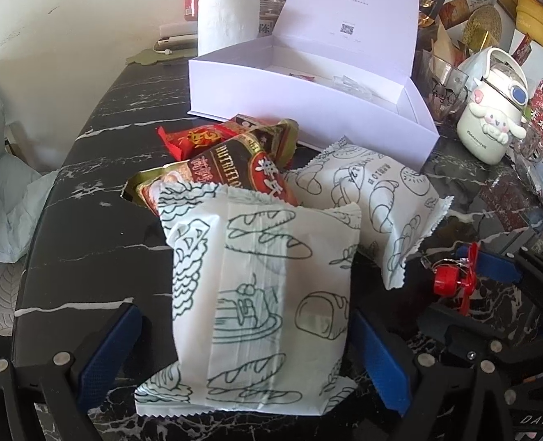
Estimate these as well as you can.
Operator: what is distance of the spot at pixel x=128, y=390 to the camera
a: 32.8cm
b: 65.8cm
c: 16.3cm
d: 8.1cm
Robot: d
Operator: What is the distance between the spot at pixel x=104, y=52 and the spot at pixel x=276, y=151, measured point to point?
a: 12.6cm
b: 27.4cm
c: 5.7cm
d: 60.0cm
Robot: d
Operator: How far back from the lens is the spot at pixel x=276, y=151?
a: 3.6cm
b: 6.9cm
c: 13.3cm
d: 1.9cm
Robot: c
Operator: Estimate how far from the lens the spot at pixel x=120, y=402 is.
a: 3.8cm
b: 7.7cm
c: 1.9cm
d: 15.5cm
Robot: b
Operator: How much distance separates the camera from the spot at pixel x=122, y=144?
a: 34.3cm
b: 19.1cm
Robot: b
Operator: quick q: the spot at pixel x=104, y=52 farther from cam than the spot at pixel x=244, y=416?
a: Yes
b: No
Robot: a
